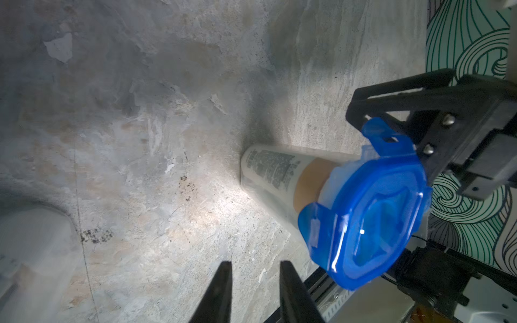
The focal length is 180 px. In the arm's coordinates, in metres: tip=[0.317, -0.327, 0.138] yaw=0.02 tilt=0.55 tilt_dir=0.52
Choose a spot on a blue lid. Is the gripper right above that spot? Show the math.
Blue lid: pixel (356, 234)
Spot straight below the gripper: (200, 190)
Gap right in the picture ≈ 0.057 m
Gap up in the picture ≈ 0.011 m (measured in the arm's xy plane; from this camera angle, the point appears below the landing spot)
Picture right, in the arm's axes = (cos(yaw), sin(yaw)) = (cos(0.02), sin(0.02)) = (1.000, 0.020)
Picture up, in the arm's axes = (-sin(yaw), cos(yaw)) = (-0.020, 1.000)
Move = gap right * picture right + gap up * picture up = 0.057 * (1.000, 0.020) + 0.011 * (-0.020, 1.000) = (0.057, 0.012) m
Goal = tip + move = (0.317, -0.327) + (0.057, 0.012) = (0.374, -0.315) m
Length of the move = sqrt(0.057^2 + 0.012^2) = 0.058 m
Lined up (within 0.02 m)? 0.058 >= 0.02, so no
